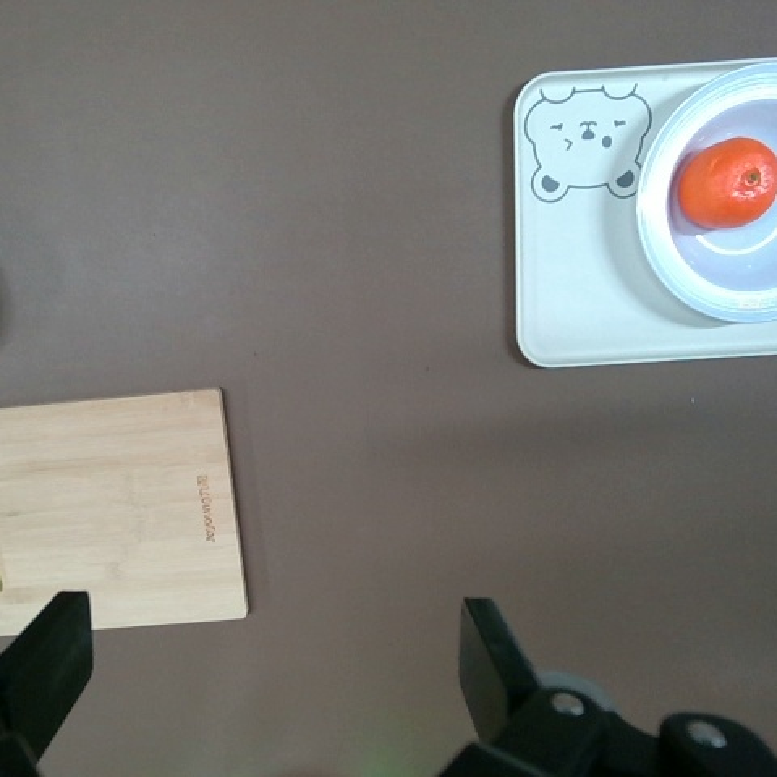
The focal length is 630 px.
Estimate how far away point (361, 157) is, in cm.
57.9
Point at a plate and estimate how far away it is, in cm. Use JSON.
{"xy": [758, 271], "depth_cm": 58.9}
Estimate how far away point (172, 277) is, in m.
0.600
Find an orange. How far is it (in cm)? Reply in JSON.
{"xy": [729, 182], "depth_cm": 53.2}
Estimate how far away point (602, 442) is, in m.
0.617
